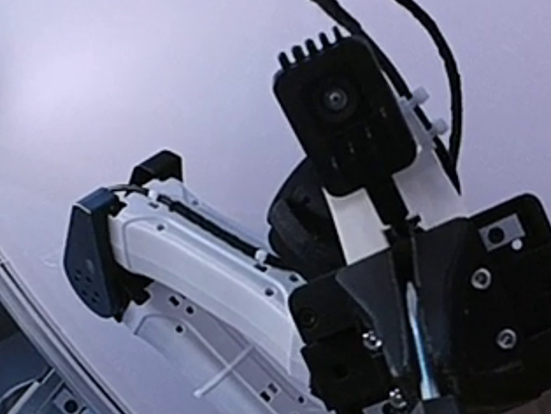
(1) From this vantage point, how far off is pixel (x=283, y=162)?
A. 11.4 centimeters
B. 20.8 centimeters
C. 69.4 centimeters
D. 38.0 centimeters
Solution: C.
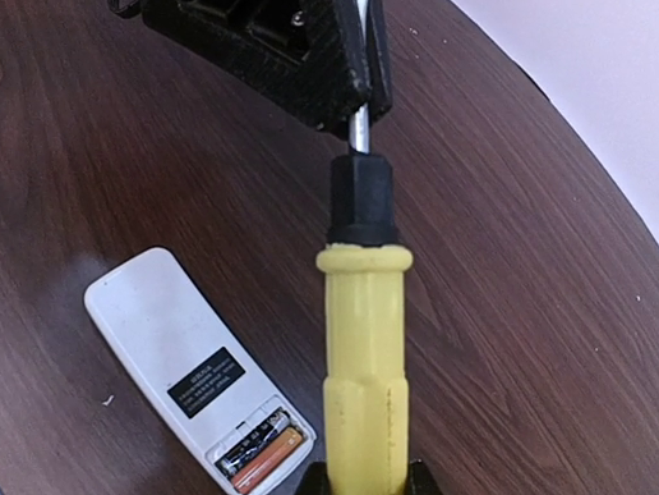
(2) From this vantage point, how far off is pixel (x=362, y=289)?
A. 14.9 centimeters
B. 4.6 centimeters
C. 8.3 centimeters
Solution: C.
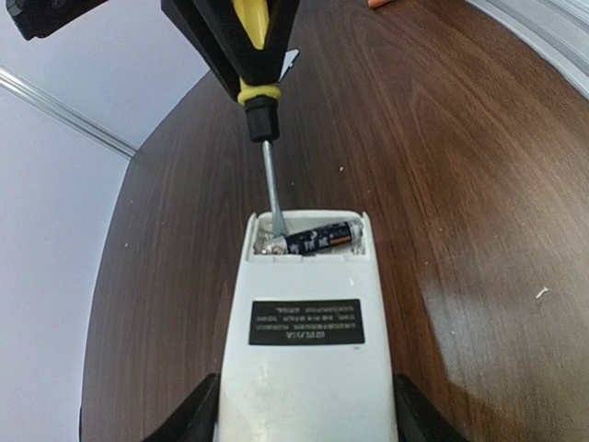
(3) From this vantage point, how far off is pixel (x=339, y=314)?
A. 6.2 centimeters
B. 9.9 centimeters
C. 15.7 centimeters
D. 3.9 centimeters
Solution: B.
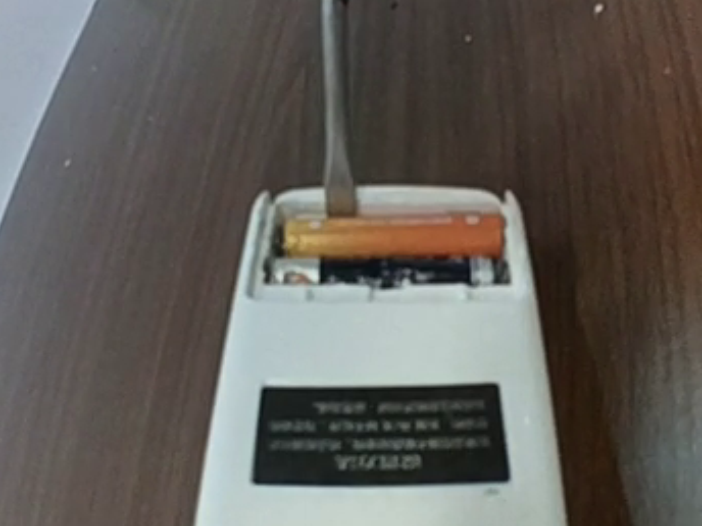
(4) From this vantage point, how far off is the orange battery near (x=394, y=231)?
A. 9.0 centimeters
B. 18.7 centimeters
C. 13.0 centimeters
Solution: C.
